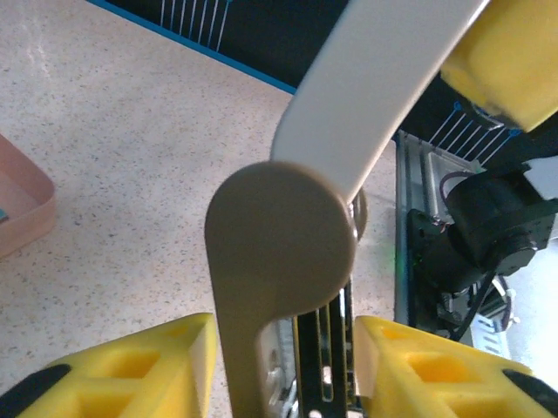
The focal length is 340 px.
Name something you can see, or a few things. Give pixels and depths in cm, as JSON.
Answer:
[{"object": "stapler", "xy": [279, 235], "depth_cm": 5.4}]

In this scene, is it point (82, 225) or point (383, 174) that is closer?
point (82, 225)

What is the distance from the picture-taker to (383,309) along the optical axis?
355mm

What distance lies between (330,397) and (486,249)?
29.0 centimetres

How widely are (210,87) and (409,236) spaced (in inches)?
14.27

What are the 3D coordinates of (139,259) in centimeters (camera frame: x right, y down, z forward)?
(-12.5, 4.6, 30.3)

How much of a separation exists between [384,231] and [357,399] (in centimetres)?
37.4

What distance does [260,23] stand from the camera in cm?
57.0

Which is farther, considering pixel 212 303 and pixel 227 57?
pixel 227 57

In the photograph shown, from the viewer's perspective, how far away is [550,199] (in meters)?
0.288

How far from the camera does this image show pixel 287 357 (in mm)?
79

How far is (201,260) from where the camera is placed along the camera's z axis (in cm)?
32.4

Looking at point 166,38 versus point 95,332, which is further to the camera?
point 166,38

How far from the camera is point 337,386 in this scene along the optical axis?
0.082 meters

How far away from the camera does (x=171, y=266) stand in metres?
0.309

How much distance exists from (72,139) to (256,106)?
0.263 metres

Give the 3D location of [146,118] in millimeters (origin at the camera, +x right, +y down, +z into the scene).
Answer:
(-168, -113, 427)

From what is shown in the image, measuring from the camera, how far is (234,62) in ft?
2.005
